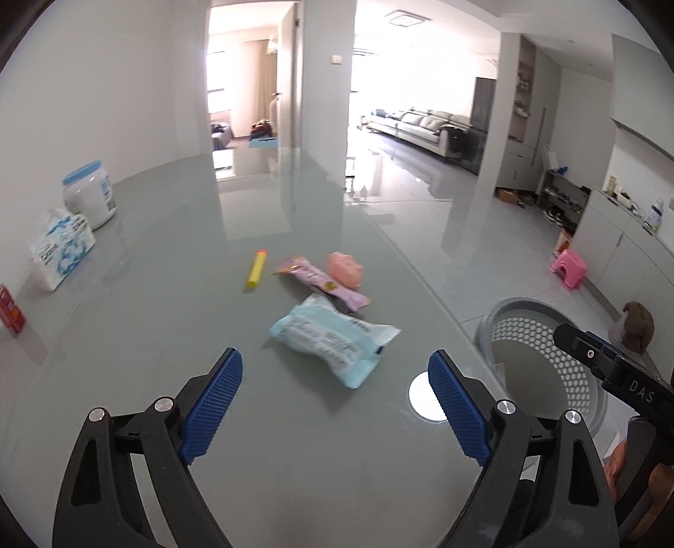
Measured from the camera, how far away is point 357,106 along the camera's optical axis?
5699 mm

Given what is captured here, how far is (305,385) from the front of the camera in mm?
225

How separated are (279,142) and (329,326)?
316.3 cm

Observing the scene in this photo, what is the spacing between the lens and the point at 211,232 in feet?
1.40

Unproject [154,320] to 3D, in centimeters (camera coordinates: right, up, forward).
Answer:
(-22.6, -5.6, 26.7)

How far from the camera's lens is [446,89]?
3.88 meters

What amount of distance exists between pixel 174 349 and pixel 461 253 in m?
1.96

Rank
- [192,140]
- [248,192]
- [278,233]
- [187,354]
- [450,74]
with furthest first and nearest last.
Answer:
[450,74], [192,140], [248,192], [278,233], [187,354]

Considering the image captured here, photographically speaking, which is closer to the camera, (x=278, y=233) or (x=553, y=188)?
(x=278, y=233)

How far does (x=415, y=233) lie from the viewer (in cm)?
201.9

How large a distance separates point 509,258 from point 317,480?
2213mm

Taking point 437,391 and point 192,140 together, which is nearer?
point 437,391

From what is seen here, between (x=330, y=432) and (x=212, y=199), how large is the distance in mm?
549

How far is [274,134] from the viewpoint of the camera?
3446 mm

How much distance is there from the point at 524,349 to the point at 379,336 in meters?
0.36

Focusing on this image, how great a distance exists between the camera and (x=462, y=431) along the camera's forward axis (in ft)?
0.23

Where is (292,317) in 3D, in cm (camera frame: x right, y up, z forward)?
(-4.6, -4.4, 26.3)

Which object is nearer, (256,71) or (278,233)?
(278,233)

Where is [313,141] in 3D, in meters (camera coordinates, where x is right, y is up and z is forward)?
(-0.205, 1.162, 2.111)

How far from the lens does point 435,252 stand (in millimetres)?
1814

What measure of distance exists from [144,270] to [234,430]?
0.997 feet

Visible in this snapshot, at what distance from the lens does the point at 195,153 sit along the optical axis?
1813 millimetres

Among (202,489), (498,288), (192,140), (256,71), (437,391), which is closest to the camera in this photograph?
(437,391)
